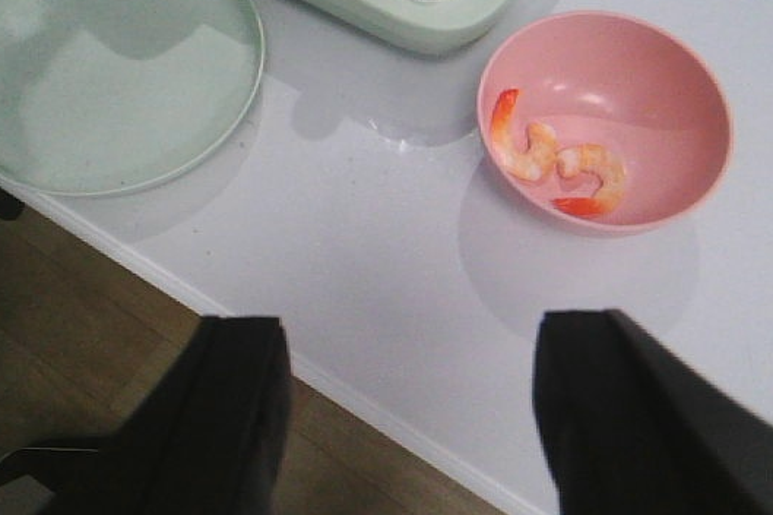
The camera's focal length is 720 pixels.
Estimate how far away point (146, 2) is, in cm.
46.7
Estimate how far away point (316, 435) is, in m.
1.085
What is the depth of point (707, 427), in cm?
8.3
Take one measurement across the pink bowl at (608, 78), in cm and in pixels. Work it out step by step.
Actual size ≈ 13.1 cm
Opposite edges: (501, 46), (707, 196)
Apparent size = √((707 - 501)² + (196 - 46)²) = 255 px
